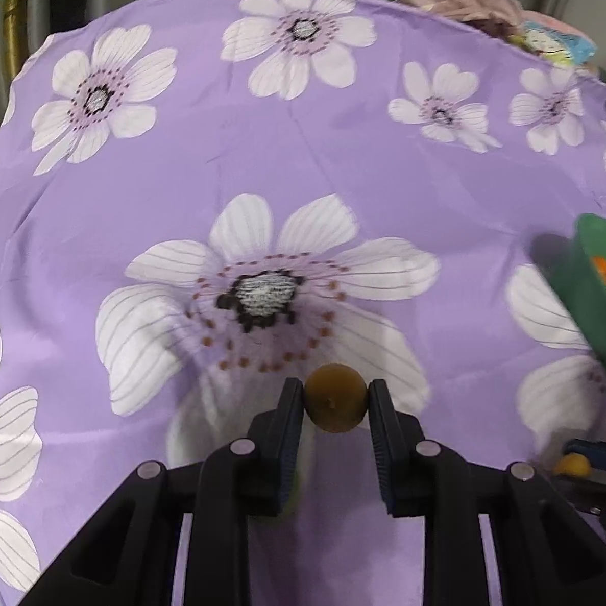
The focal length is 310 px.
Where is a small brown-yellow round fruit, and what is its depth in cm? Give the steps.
Pixel: (335, 396)
Edges: (336, 363), (336, 433)
Apparent size = 433 − 363 = 70 px
Actual size ≈ 2.6 cm
Distance = focal length × actual size / apparent size = 310 × 2.6 / 70 = 11.5 cm
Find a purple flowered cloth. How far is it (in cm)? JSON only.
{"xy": [287, 170], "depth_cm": 29.3}
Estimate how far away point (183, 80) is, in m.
0.32
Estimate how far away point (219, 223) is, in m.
0.24
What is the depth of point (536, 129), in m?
0.52
